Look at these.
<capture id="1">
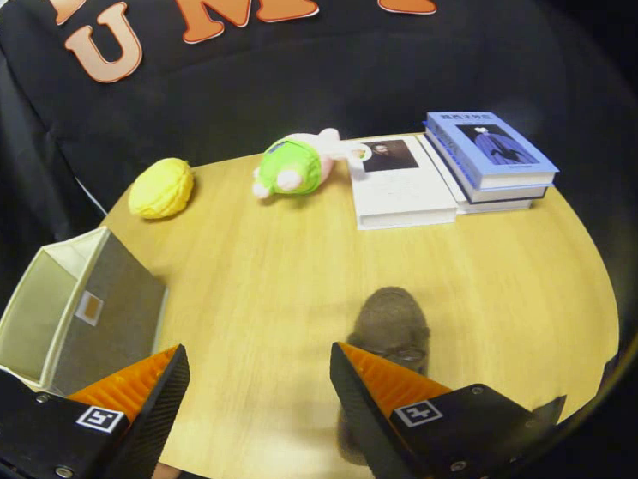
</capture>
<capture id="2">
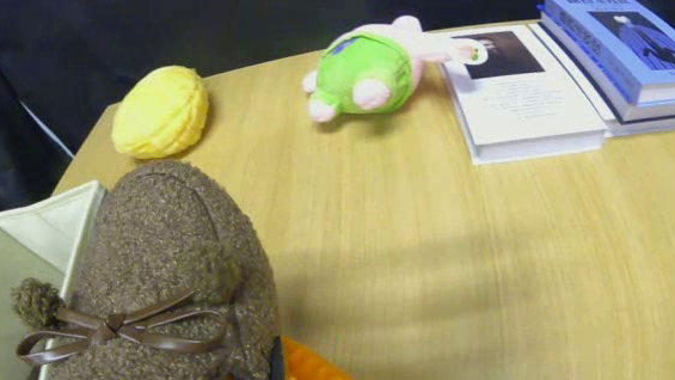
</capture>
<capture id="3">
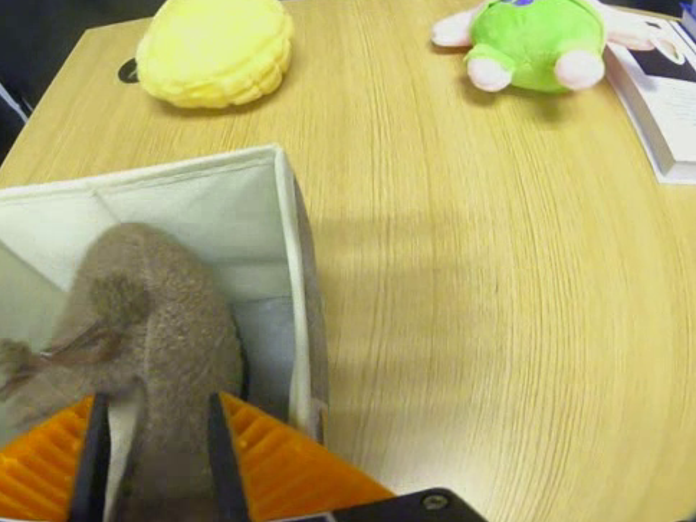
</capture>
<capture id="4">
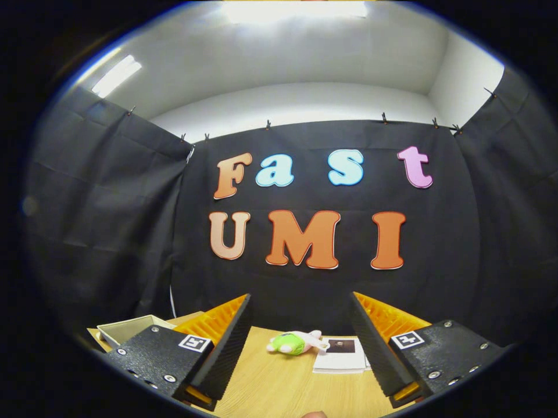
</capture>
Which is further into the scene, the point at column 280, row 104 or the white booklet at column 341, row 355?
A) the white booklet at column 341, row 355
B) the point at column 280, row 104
B
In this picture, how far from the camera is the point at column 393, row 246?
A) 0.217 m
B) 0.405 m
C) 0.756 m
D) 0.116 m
C
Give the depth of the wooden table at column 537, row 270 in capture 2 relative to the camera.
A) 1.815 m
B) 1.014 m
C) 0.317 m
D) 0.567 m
C
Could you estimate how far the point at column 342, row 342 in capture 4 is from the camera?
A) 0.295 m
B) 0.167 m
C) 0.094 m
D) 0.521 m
D
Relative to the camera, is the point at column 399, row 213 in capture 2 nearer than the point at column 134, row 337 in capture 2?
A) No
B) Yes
A
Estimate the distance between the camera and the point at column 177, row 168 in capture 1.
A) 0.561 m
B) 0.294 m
A
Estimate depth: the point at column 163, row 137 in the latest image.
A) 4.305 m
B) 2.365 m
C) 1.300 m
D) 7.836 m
C
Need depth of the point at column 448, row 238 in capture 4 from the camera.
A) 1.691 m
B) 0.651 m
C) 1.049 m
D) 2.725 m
B
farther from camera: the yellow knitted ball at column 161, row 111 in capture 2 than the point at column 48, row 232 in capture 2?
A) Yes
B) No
A
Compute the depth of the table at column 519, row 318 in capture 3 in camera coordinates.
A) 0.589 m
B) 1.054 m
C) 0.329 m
C
